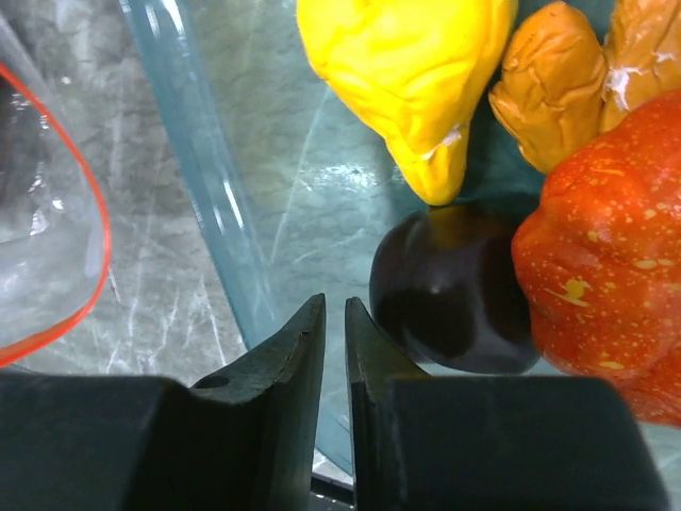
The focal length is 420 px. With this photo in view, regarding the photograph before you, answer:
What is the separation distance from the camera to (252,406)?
0.205 feet

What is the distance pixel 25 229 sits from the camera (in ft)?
0.953

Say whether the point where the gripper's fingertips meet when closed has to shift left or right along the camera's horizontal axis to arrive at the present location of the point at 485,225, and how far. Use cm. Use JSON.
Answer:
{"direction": "right", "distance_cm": 5.1}

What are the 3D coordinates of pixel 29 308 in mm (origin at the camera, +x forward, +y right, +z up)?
(334, -258, -44)

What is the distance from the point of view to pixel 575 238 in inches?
3.62

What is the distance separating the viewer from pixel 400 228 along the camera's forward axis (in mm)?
152

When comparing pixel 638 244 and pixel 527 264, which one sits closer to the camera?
pixel 638 244

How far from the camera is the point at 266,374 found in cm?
8.1

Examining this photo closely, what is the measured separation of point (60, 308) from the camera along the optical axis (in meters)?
0.318

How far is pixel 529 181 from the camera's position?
0.161 m

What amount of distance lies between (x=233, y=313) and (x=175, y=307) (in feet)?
0.151

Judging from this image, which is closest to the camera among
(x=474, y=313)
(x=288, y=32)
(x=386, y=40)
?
(x=386, y=40)

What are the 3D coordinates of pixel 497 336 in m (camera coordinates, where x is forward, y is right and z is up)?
(0.127, 0.045, -0.025)

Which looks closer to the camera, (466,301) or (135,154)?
(466,301)

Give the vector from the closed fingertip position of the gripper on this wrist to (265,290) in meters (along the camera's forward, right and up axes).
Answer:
(0.087, -0.042, -0.002)

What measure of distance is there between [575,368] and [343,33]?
0.321 ft

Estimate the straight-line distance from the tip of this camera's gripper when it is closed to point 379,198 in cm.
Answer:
6.0

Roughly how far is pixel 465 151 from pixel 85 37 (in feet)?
0.639

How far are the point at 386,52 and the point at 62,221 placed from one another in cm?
26.3

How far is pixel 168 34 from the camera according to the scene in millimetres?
188

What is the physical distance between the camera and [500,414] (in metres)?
0.032

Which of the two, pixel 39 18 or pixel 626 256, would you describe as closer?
pixel 626 256

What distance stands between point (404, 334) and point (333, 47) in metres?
0.090

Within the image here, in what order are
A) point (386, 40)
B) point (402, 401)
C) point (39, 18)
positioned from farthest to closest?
1. point (39, 18)
2. point (386, 40)
3. point (402, 401)

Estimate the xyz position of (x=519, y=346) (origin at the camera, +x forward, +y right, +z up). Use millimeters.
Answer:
(127, 52, -28)

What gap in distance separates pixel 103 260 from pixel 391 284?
220 mm

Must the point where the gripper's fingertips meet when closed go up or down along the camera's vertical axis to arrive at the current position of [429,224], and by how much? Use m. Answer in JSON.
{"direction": "up", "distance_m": 0.029}
